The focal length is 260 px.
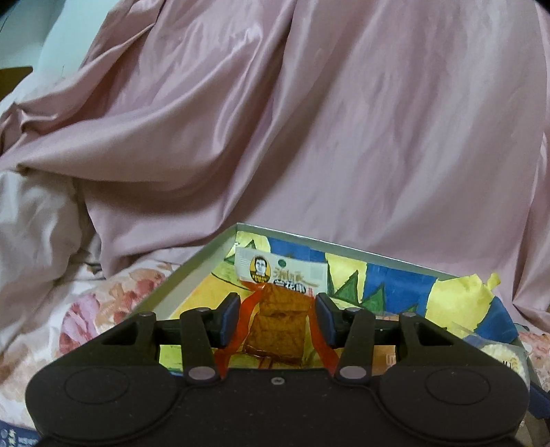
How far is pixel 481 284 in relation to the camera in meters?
0.25

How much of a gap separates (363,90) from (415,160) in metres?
0.14

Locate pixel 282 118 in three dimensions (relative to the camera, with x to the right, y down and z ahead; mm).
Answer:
(9, -128, 295)

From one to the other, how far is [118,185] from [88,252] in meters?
0.11

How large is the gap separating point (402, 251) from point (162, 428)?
0.43 metres

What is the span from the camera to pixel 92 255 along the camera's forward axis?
0.29m

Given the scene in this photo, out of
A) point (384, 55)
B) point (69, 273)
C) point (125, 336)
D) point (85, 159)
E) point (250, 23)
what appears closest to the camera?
point (125, 336)

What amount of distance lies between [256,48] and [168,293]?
30.6 cm

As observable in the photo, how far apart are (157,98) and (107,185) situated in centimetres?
13.6

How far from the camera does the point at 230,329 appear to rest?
0.10m

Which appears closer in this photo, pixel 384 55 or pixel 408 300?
pixel 408 300

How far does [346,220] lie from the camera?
0.40m

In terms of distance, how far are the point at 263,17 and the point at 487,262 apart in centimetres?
58.7

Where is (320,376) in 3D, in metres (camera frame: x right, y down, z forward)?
(0.012, 0.039, 0.057)

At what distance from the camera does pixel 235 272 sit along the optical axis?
0.28m

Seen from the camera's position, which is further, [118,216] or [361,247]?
[361,247]

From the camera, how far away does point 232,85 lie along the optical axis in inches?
11.09

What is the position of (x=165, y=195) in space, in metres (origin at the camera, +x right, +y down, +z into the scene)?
(-0.144, -0.037, 0.318)

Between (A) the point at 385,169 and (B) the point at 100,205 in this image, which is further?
(A) the point at 385,169

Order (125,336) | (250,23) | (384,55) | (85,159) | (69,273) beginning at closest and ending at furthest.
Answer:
(125,336), (85,159), (69,273), (250,23), (384,55)

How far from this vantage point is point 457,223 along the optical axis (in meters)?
0.35

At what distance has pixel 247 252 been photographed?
0.31 meters

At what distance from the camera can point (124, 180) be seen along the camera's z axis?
25.7 cm
